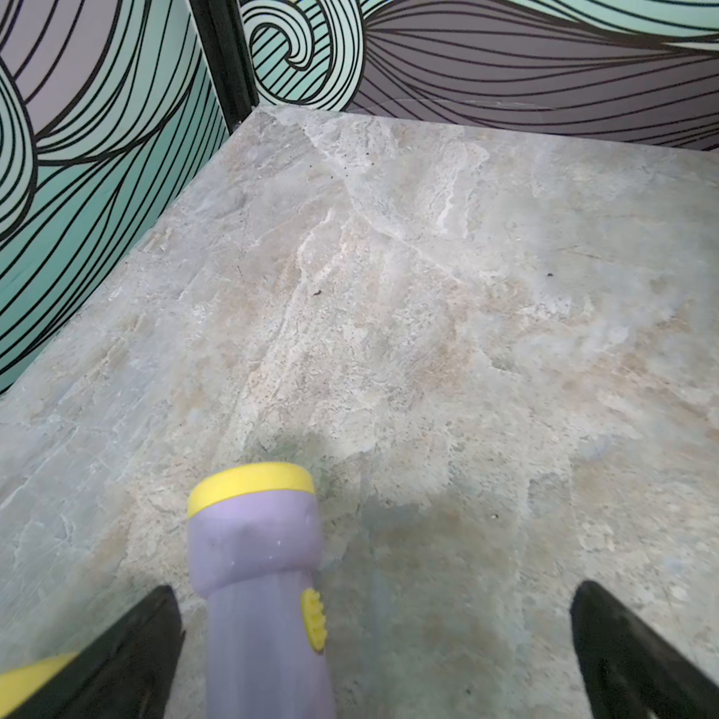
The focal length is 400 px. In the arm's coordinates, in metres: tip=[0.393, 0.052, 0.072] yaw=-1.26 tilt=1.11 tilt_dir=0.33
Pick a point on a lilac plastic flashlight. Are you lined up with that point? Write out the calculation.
Lilac plastic flashlight: pixel (255, 520)
Spot straight below the gripper: (383, 628)
Offset right in the image ~ -0.039 m
Offset up in the image ~ 0.024 m
Image right, in the arm's axes = (cos(yaw), sin(yaw)) = (cos(-1.26), sin(-1.26)) = (0.306, -0.952)
Image up, in the arm's axes = (-sin(yaw), cos(yaw)) = (0.952, 0.306)
Move = offset right * image right + offset up * image up = -0.039 * (0.306, -0.952) + 0.024 * (0.952, 0.306) = (0.011, 0.044) m
Target = tip + move = (0.393, 0.052) + (0.011, 0.044) = (0.404, 0.096) m
Length of the move = sqrt(0.011**2 + 0.044**2) = 0.045 m
Lined up (within 0.02 m)? 0.045 >= 0.02, so no
